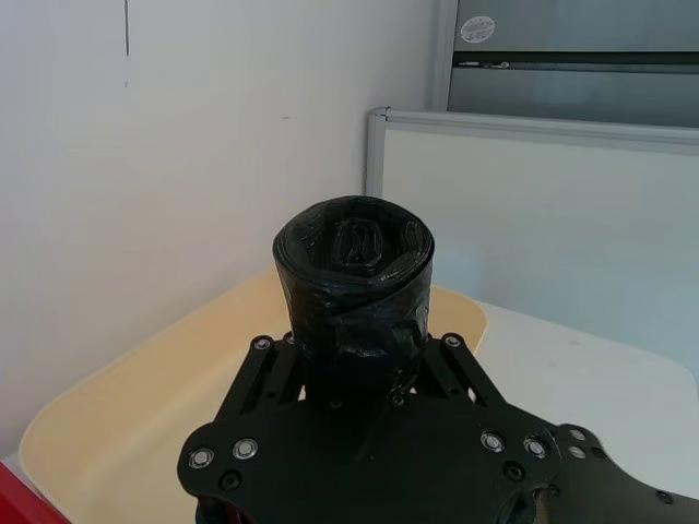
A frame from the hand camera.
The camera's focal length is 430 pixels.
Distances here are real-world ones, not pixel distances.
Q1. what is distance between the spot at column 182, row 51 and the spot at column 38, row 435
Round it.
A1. 35cm.

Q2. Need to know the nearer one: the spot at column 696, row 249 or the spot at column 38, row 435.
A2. The spot at column 38, row 435.

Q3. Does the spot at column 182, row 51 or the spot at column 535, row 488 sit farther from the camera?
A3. The spot at column 182, row 51.

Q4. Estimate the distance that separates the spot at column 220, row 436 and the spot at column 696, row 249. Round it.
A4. 71cm.

